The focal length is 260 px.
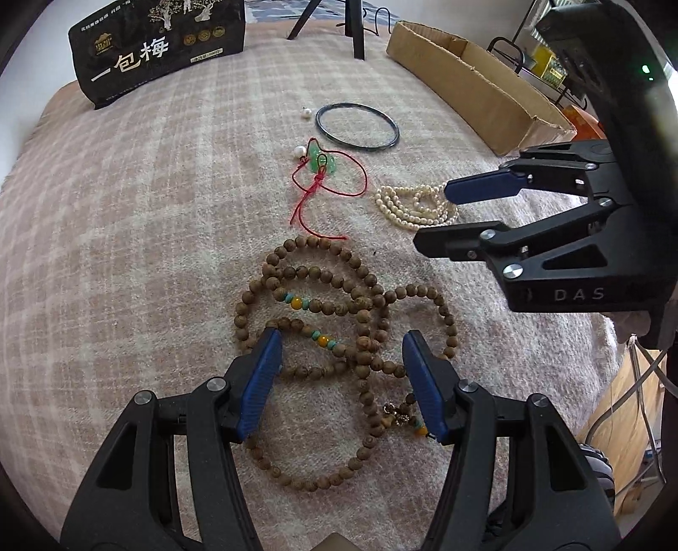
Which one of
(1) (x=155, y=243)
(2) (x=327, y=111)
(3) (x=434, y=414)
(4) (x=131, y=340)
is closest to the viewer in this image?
(3) (x=434, y=414)

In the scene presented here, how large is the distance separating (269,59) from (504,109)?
0.28 metres

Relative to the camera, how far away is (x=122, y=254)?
12.2 cm

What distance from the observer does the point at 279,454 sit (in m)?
0.10

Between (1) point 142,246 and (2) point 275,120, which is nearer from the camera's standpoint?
(1) point 142,246

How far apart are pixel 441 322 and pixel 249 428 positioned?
113 mm

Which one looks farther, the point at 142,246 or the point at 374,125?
the point at 374,125

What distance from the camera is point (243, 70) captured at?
0.22 meters

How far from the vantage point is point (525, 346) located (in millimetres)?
142

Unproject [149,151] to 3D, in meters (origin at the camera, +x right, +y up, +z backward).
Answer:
(-0.155, 0.100, -0.154)

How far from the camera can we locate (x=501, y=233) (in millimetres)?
96

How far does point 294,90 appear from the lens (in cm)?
20.6

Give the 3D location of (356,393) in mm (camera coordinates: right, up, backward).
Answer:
(8, -58, -120)

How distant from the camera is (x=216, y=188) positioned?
15.0 centimetres

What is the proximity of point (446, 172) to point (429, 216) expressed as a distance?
0.185 feet

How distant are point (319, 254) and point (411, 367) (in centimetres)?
7.6

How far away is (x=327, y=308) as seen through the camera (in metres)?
0.13

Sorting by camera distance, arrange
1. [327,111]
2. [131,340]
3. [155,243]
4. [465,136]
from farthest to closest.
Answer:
[465,136] > [327,111] > [155,243] > [131,340]

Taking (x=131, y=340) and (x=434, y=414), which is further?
(x=131, y=340)

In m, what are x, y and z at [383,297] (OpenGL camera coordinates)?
(0.024, -0.012, -0.136)

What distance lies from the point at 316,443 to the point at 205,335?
0.251ft

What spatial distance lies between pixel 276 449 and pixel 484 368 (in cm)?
12.4

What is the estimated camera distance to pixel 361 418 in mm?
115
